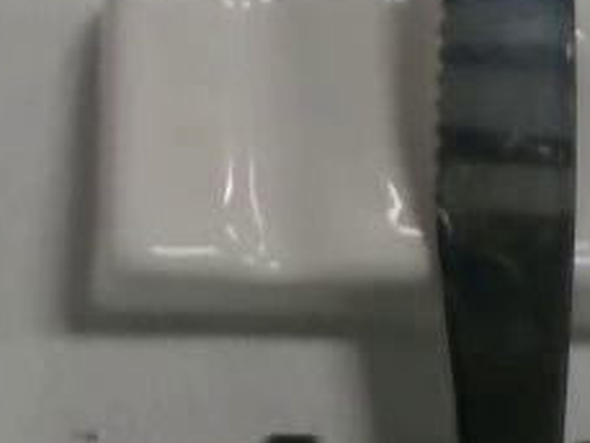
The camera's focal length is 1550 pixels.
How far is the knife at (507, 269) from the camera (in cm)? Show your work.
Real size ≈ 1.6 cm
Edges: (441, 269), (573, 269)
Apparent size = 573 - 441 = 132 px
Depth = focal length × real size / apparent size = 1550 × 1.6 / 132 = 18.8 cm
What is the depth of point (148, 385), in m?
0.213
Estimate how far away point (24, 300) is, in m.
0.214
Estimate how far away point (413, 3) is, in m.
0.210
